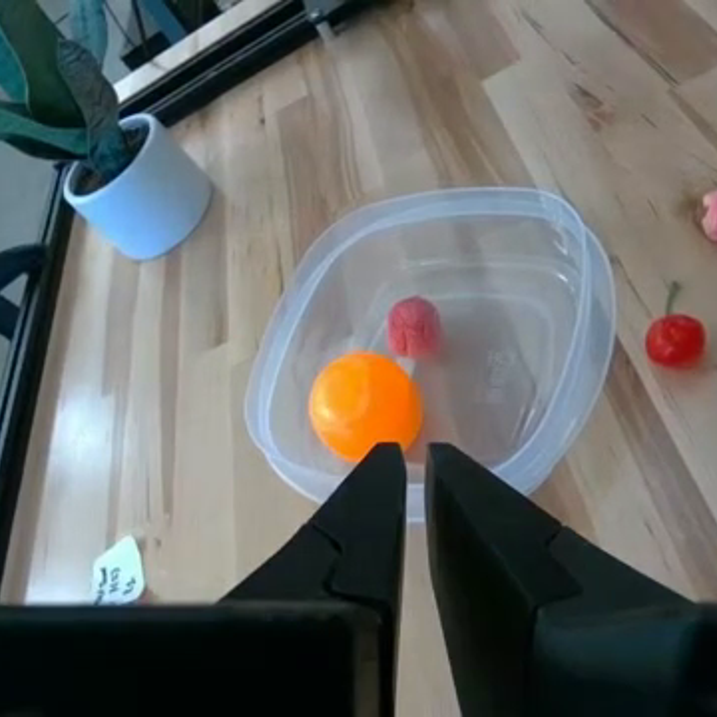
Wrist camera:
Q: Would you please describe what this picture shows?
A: A black gripper is held over a wooden surface with a clear plastic container holding an orange ball and a small reddish-pink object, with a potted plant, a small red cherry-like item and a piece of paper with writing nearby.
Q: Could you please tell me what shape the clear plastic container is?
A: It is roughly square with rounded corners.
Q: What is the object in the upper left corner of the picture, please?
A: A plant in a pale pot
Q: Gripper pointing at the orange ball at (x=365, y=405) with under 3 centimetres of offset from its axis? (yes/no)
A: No
